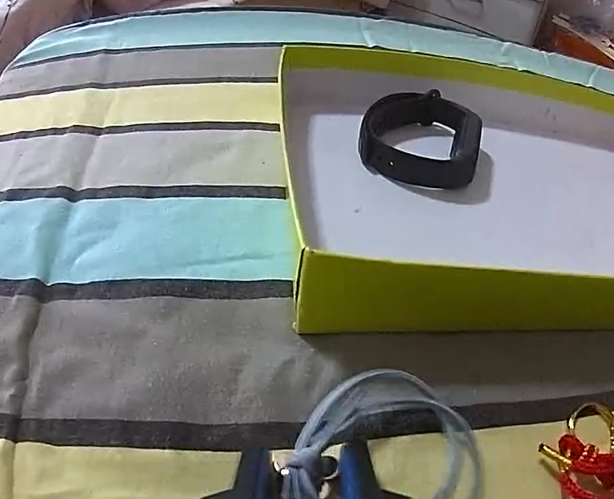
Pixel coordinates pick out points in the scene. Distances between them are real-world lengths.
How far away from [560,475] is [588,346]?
58 millimetres

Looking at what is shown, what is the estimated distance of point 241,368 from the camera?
0.139 metres

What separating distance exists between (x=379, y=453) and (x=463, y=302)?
0.051 meters

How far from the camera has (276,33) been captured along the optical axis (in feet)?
1.039

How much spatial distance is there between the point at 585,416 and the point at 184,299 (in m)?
0.139

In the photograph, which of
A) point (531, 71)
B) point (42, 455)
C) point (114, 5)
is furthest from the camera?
point (114, 5)

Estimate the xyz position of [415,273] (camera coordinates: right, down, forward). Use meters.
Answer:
(0.029, 0.006, 0.131)

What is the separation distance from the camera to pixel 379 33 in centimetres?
33.4

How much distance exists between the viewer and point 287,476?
0.377 feet

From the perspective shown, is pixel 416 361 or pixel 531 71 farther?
pixel 531 71

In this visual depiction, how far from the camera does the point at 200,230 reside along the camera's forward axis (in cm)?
17.8

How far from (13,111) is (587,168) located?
32.1cm

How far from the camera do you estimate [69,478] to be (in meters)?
0.108

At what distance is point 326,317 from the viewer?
0.145 metres

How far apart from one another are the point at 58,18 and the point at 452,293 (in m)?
0.587

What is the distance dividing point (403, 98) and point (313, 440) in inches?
6.73

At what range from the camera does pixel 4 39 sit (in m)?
0.431

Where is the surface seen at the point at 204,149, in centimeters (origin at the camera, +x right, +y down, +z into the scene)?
(-4.5, -4.6, 21.5)

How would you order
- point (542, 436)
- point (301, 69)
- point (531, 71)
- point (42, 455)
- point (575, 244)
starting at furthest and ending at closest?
point (531, 71)
point (301, 69)
point (575, 244)
point (542, 436)
point (42, 455)

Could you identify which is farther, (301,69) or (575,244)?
(301,69)

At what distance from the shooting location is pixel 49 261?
0.159 metres

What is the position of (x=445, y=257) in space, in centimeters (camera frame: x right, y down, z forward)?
(5.1, 0.2, 17.8)

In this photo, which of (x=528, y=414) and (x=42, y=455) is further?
(x=528, y=414)
